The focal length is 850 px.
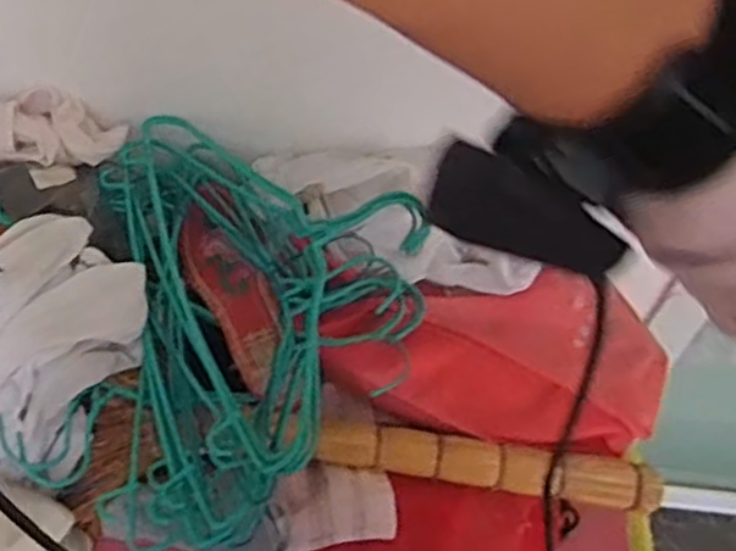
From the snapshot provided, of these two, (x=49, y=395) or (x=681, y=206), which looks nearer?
(x=681, y=206)

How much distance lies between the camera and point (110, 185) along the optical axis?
2.670 feet

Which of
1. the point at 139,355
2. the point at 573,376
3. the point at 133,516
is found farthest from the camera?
the point at 573,376

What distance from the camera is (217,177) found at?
82.6cm

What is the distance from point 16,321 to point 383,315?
1.059 feet

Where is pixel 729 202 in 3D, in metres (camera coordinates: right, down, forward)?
(0.102, -0.021, 0.259)

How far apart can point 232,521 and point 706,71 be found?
1.666 feet

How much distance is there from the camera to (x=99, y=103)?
2.950 ft

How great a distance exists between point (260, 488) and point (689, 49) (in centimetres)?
49.1

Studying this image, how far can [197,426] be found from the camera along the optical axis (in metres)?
0.718

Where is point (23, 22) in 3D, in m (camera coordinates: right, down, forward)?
(-0.361, -0.267, 0.850)

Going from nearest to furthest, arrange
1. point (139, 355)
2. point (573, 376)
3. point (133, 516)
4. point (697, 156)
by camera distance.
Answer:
point (697, 156)
point (133, 516)
point (139, 355)
point (573, 376)

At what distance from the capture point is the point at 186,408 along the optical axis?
28.09 inches

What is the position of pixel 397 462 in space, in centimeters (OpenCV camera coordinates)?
(2.5, 16.8, 76.9)

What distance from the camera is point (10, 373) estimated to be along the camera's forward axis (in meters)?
0.683

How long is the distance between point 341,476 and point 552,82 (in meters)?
0.570

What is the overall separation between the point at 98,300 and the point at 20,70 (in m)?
0.317

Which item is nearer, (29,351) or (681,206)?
(681,206)

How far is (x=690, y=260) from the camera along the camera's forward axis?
28.9 centimetres

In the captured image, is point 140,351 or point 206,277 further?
point 206,277

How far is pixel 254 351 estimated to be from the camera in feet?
2.651

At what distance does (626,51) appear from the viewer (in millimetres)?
238

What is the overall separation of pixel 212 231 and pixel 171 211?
4.6 cm
